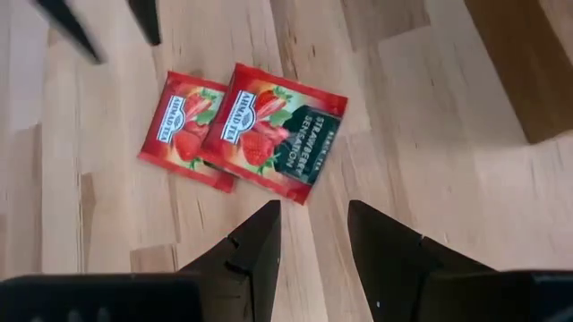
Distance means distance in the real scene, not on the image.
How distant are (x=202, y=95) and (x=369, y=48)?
0.109 meters

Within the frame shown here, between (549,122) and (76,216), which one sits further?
(76,216)

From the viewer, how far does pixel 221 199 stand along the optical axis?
0.602 ft

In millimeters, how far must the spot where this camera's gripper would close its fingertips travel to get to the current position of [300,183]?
57

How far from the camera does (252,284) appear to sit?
59mm

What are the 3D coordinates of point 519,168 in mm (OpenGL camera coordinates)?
(109, -3, -136)

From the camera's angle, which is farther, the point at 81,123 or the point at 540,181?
the point at 81,123

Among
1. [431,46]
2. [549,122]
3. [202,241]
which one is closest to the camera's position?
[549,122]

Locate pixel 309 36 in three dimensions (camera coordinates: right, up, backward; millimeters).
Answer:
(12, 78, -180)

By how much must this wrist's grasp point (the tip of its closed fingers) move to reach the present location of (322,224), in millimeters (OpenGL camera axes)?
(8, -16, -52)

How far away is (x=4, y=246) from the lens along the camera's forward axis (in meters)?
0.241

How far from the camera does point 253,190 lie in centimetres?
17.8

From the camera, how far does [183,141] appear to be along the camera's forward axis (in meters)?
0.191

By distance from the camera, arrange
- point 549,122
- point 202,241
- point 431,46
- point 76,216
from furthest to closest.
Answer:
point 76,216, point 202,241, point 431,46, point 549,122

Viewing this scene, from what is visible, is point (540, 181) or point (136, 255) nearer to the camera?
point (540, 181)

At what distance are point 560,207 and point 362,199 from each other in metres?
0.087

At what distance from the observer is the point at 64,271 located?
8.52 inches

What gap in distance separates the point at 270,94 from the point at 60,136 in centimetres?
19.1

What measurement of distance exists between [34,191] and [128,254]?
0.377 feet

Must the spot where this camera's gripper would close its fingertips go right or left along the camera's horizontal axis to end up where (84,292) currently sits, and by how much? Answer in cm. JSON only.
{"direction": "left", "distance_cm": 3.5}

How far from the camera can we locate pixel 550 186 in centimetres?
13.1

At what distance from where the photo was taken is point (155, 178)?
7.95 inches

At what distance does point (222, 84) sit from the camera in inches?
7.56

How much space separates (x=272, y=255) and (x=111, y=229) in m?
0.177

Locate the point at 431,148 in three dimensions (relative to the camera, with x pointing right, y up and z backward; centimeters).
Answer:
(7.3, 0.7, -14.9)

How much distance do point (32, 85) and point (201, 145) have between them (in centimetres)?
20.0

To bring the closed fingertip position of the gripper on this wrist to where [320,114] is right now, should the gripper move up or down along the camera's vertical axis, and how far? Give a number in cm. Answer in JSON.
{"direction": "up", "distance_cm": 4.6}
